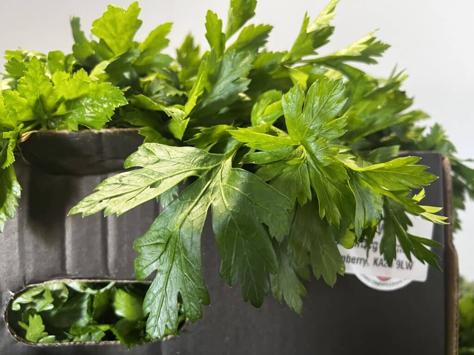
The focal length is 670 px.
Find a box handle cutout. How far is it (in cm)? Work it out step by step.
Pixel: (81, 312)
Edge pixels: (4, 314), (181, 312)
Size in pixels = √((181 − 4)² + (314 − 312)²) = 177 px
Real size ≈ 9.1 cm
Distance = focal length × real size ÷ size in pixels = 670 × 9.1 ÷ 177 = 34.4 cm
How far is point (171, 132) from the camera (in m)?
0.332
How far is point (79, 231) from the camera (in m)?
0.340
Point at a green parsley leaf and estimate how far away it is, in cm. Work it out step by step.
Pixel: (316, 243)
Edge pixels: (299, 207), (334, 283)
Size in pixels = √((334 − 299)² + (283 − 207)²) = 84 px
Real size ≈ 4.0 cm
Distance = focal length × real size ÷ size in pixels = 670 × 4.0 ÷ 84 = 31.9 cm
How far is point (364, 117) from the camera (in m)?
0.367
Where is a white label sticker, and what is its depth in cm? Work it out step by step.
Pixel: (378, 264)
Edge pixels: (347, 273), (432, 237)
Size in pixels = √((432 − 347)² + (273 − 237)²) = 92 px
Real size ≈ 5.1 cm
Distance = focal length × real size ÷ size in pixels = 670 × 5.1 ÷ 92 = 37.1 cm
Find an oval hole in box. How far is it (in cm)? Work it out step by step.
Pixel: (76, 291)
Edge pixels: (4, 314), (186, 319)
Size in pixels = √((186 − 4)² + (319 − 314)²) = 182 px
Real size ≈ 9.4 cm
Distance = focal length × real size ÷ size in pixels = 670 × 9.4 ÷ 182 = 34.6 cm
